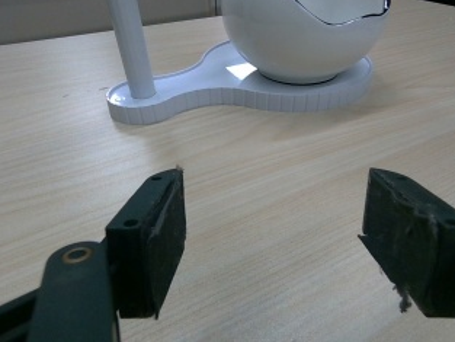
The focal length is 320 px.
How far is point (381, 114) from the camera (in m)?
0.253
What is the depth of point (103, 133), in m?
0.225
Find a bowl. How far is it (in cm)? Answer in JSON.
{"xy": [303, 34], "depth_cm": 21.3}
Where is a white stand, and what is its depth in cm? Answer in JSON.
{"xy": [223, 82], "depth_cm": 26.4}
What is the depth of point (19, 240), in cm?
14.5
